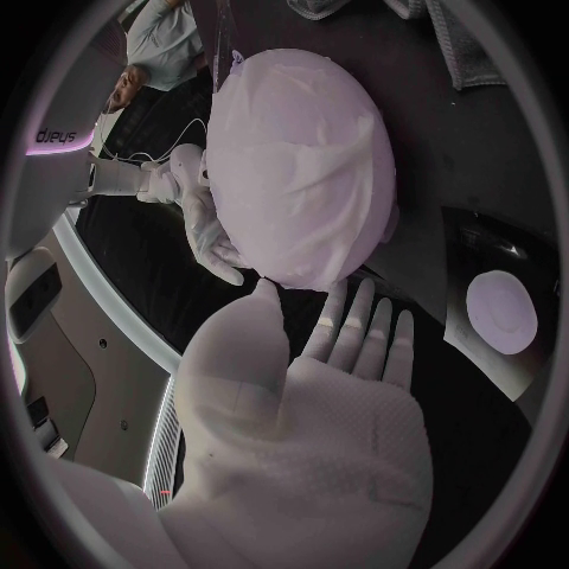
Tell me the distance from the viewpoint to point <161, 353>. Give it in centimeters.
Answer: It's roughly 110.6 cm from the lens.
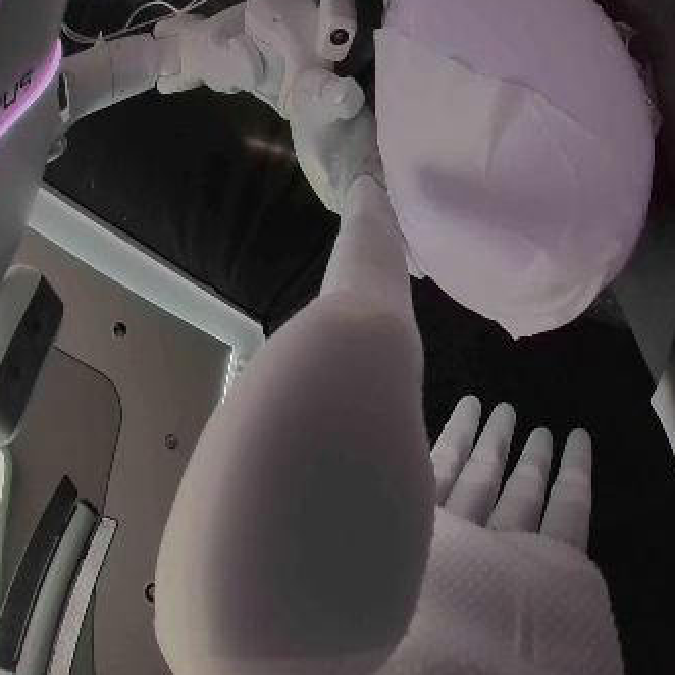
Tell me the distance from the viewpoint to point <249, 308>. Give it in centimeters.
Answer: It's roughly 162.8 cm from the lens.
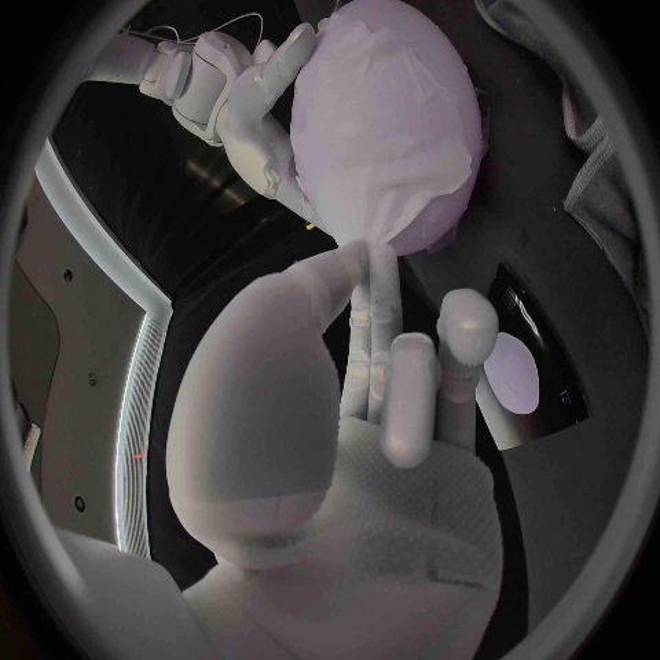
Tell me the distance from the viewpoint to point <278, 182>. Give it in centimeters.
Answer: It's roughly 17.3 cm from the lens.
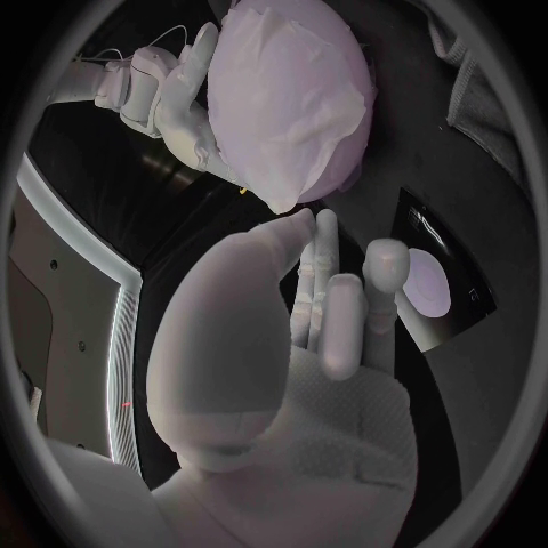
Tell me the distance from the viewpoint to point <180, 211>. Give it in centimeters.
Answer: It's roughly 100.9 cm from the lens.
